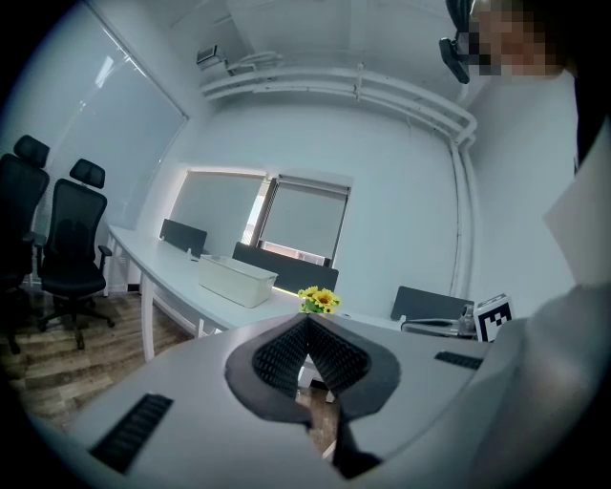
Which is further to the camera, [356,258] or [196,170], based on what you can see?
[196,170]

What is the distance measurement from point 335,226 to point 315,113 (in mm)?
1329

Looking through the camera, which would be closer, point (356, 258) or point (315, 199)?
point (356, 258)

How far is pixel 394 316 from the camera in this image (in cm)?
81.8

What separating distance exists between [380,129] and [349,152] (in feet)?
1.725

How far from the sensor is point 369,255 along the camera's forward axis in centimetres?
100.4

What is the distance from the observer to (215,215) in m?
1.348

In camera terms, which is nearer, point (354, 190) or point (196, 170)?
point (354, 190)

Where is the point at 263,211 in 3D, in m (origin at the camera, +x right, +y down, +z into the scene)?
(-0.413, -0.314, 1.369)

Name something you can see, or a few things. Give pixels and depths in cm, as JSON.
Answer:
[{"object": "sunflowers", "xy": [319, 301], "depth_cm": 52.4}]

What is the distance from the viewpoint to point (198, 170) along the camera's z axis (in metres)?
1.492

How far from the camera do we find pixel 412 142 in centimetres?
111.2

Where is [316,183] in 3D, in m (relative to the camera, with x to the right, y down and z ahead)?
(0.107, -0.562, 1.298)

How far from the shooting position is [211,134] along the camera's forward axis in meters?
1.442

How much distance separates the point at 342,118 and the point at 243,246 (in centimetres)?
162.8

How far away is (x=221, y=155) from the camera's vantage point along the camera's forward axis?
133.5cm

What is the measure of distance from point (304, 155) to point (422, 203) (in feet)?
3.711

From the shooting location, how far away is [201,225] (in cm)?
135.2
